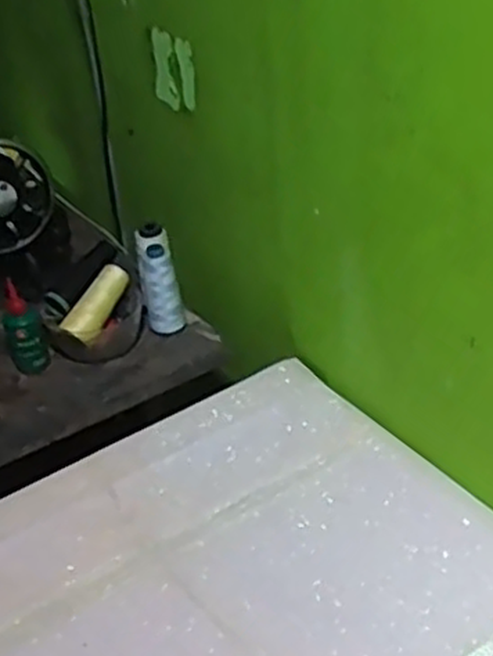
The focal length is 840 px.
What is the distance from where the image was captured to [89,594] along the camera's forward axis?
77.3cm

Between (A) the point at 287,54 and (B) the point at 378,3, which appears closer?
(B) the point at 378,3

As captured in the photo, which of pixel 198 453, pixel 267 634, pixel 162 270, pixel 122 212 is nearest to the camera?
pixel 267 634

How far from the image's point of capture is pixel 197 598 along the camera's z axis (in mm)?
754

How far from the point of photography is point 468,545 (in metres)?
0.759

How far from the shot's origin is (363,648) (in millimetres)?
679

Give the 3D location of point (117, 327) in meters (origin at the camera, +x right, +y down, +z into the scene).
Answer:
(-0.163, 0.001, 1.082)

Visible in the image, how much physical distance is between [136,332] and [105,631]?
0.450 meters

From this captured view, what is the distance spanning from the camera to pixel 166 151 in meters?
1.167

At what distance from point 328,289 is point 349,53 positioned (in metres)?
0.249

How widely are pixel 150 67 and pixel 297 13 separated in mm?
338

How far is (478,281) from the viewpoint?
71.8 centimetres

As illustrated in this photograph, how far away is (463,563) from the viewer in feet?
2.435

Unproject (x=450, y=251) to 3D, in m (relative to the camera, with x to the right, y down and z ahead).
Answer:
(0.179, -0.066, 0.740)

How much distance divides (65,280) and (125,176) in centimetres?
25.6

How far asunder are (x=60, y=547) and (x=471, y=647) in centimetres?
40.3

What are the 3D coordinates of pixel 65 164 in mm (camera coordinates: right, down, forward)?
(-319, -285, 1564)

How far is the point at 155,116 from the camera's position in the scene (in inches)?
45.85

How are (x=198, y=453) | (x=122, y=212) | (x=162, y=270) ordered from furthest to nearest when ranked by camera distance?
(x=122, y=212) → (x=162, y=270) → (x=198, y=453)

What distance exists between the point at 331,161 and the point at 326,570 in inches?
15.84

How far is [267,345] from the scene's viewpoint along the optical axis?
1.054m

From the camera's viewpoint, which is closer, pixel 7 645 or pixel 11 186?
pixel 7 645
